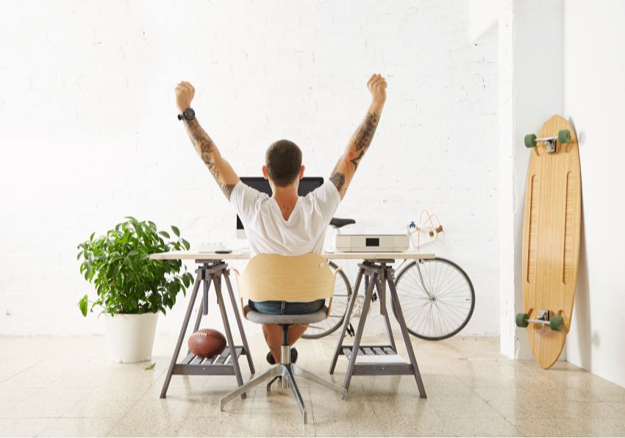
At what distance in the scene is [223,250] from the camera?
2.96 metres

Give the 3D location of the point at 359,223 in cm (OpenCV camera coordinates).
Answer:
(36, 4, 452)

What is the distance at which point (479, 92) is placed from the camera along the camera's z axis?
459 centimetres

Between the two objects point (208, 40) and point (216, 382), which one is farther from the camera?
point (208, 40)

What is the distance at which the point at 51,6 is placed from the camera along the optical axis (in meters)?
4.51

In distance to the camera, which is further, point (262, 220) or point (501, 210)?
point (501, 210)

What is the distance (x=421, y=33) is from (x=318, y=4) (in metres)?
0.83

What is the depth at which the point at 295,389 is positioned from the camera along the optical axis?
2.53 m

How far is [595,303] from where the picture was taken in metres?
3.23

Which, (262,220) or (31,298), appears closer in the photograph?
(262,220)

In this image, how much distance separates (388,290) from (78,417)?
8.57ft

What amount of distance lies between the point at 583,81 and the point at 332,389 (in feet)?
7.24

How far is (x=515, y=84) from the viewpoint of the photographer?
3.63 m

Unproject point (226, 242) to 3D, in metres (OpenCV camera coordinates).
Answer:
(-0.65, 0.18, 4.48)

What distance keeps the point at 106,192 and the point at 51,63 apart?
1.07 m

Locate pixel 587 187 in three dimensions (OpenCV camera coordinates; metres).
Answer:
(1.52, -0.17, 3.27)

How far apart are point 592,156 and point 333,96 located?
6.57ft

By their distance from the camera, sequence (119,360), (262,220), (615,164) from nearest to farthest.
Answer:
(262,220), (615,164), (119,360)

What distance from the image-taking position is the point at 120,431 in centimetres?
230

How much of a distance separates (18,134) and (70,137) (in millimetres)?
393

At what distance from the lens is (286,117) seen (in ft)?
14.9

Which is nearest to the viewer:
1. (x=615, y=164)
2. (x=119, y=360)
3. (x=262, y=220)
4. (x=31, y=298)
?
(x=262, y=220)

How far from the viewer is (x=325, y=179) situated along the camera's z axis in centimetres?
452
